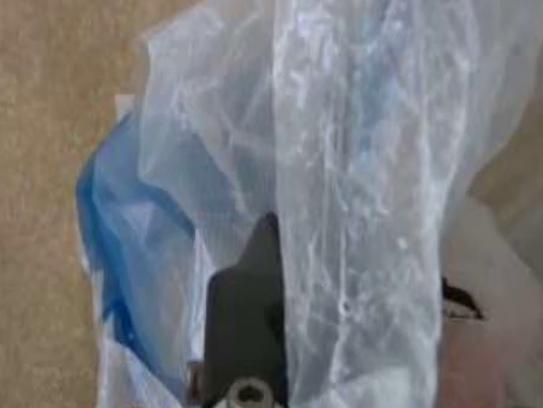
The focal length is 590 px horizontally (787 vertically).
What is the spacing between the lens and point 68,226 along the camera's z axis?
19.60 inches

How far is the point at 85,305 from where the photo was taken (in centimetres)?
47.1

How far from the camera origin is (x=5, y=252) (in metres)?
0.465

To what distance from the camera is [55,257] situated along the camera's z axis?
48.0cm

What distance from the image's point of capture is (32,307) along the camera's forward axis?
0.454m

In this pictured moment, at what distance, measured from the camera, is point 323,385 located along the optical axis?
0.323ft

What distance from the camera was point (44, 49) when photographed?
1.877 feet

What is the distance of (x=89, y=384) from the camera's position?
0.445 m
